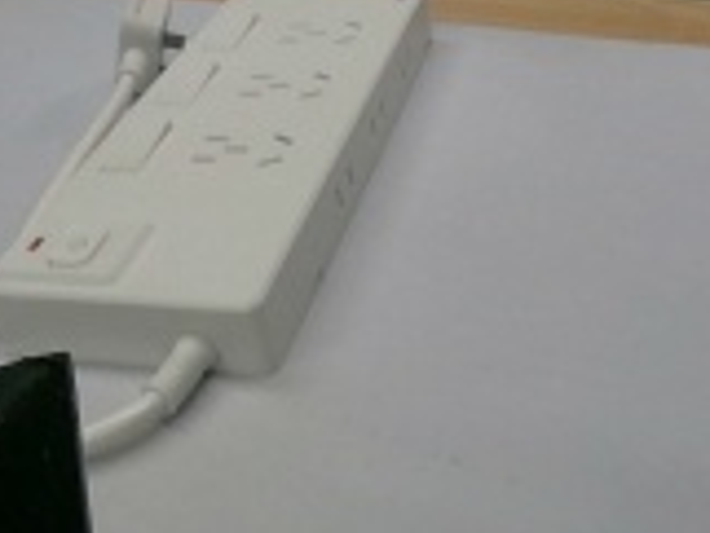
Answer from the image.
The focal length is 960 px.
estimated 3D distance, the point at 196,46 to the point at 363,389 ... 19.1 centimetres
est. distance the point at 315,90 to the point at 624,253 ... 12.5 centimetres
closer to camera (the point at 315,90 vs the point at 363,389) ... the point at 363,389
farthest of the point at 196,46 and the point at 624,253 ... the point at 196,46
sensor-to-point at 624,310 distance ... 26.2 centimetres
distance camera to the point at 676,447 ... 21.9 centimetres
